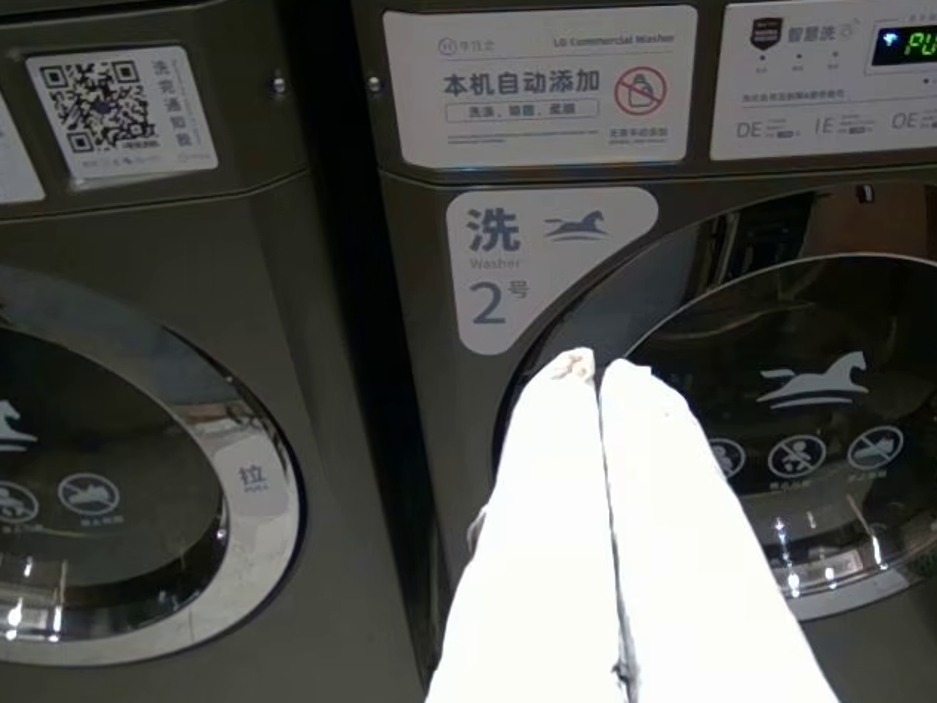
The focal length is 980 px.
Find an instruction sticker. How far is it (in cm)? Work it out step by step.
Location: (530, 86)
Opposite edges: (393, 91), (689, 84)
Span in the image = sqrt((689 - 393)**2 + (91 - 84)**2) = 296 px
Real span ~ 19.3 cm
Distance from the camera = focal length * real span / span in the image = 980 * 19.3 / 296 = 63.9 cm
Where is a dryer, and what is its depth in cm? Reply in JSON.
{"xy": [853, 180], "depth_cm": 69.2}
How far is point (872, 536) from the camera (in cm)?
101.7
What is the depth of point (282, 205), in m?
0.72
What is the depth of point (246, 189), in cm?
69.5
